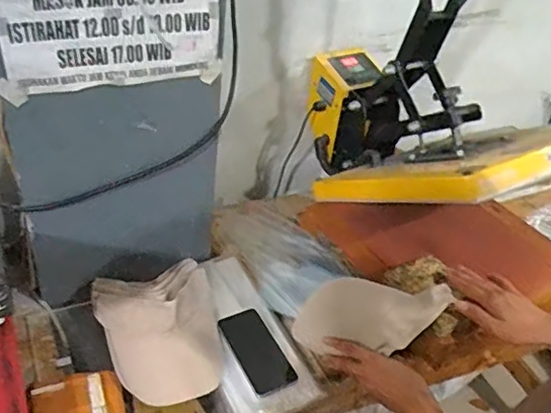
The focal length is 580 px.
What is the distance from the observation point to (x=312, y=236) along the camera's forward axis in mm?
1231

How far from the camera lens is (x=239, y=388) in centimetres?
93.3

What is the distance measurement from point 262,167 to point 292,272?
308mm

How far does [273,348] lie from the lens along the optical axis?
1.04 m

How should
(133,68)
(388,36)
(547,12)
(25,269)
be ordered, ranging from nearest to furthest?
(133,68) → (25,269) → (388,36) → (547,12)

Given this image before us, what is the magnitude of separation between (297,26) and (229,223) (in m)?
0.43

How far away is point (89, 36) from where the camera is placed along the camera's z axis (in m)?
0.78

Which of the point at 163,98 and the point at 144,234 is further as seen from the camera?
the point at 144,234

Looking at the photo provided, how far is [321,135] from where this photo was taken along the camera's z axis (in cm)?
122.8

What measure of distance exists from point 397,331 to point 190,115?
1.521 feet

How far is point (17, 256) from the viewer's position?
101.8 cm

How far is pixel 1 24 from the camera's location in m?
0.73

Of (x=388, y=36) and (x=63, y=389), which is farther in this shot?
(x=388, y=36)

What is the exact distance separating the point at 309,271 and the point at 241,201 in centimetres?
30.8

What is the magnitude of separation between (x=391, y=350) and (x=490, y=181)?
0.30 metres

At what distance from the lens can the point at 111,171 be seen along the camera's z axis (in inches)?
36.75

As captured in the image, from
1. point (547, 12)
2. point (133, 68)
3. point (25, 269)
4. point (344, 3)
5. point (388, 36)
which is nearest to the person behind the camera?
point (133, 68)

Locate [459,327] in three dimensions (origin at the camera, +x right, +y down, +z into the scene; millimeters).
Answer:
(281, 185, 906)

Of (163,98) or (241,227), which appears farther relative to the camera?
(241,227)

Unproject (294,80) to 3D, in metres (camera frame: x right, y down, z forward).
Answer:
(0.039, -0.264, 1.227)

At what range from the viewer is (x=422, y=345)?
910 mm

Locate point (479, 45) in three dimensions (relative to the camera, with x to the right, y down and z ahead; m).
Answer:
(0.484, -0.383, 1.407)

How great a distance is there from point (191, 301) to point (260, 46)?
51.0cm
